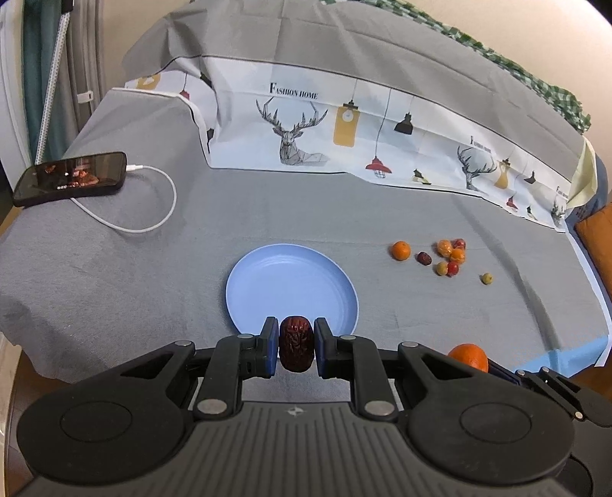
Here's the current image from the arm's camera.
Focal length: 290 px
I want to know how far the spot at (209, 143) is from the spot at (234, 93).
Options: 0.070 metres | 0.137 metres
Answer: 0.137 metres
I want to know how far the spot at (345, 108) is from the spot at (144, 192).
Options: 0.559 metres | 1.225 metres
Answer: 0.559 metres
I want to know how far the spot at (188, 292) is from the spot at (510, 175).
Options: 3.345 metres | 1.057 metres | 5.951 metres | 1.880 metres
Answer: 1.057 metres
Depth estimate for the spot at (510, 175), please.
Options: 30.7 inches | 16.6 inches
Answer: 30.7 inches
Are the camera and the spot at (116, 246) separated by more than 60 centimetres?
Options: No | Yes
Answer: No
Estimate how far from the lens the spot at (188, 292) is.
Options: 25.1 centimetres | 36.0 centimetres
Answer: 36.0 centimetres
